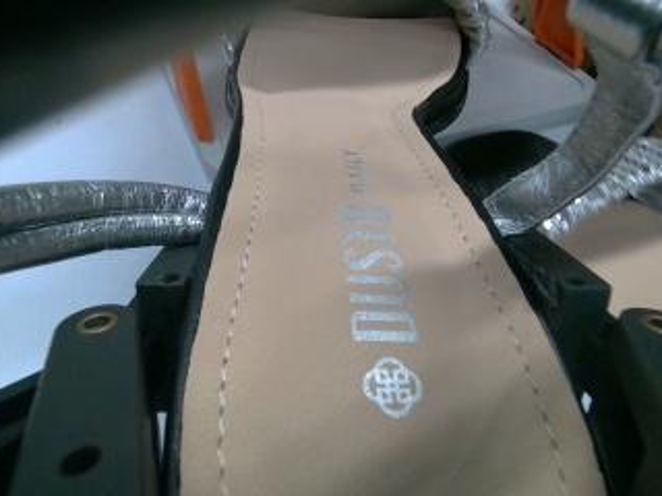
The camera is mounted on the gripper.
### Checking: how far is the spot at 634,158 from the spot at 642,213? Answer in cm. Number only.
4

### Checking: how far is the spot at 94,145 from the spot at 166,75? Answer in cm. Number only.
7

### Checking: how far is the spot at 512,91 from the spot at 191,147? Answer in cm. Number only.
18

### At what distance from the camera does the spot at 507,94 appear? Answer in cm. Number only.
26

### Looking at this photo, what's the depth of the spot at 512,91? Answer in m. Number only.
0.26

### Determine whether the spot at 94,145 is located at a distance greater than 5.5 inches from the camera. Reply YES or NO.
YES.

